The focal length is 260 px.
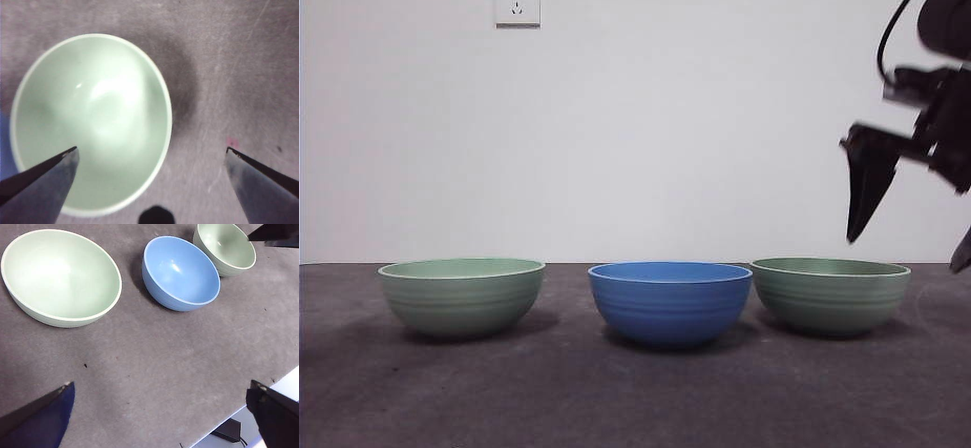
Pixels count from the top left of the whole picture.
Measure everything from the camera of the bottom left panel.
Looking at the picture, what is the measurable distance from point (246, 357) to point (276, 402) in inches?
14.96

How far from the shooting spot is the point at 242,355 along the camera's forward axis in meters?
0.45

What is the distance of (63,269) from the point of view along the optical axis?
14.76 inches

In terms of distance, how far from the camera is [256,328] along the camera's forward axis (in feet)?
1.64

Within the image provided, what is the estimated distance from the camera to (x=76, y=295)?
369 millimetres

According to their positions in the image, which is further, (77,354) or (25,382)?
(77,354)

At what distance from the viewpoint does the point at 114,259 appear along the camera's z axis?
0.44 meters

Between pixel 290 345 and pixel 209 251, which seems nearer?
pixel 209 251

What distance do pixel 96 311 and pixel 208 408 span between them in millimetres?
210

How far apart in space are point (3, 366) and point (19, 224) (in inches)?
8.95

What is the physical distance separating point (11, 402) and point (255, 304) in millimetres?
468

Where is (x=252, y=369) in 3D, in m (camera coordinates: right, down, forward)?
(0.180, 0.059, 0.441)

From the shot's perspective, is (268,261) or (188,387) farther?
(268,261)

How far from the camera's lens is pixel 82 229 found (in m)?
0.44

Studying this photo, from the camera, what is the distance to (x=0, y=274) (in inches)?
13.71

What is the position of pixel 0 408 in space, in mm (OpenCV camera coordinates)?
(-154, 75, 275)

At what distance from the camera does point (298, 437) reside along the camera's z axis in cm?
8.0
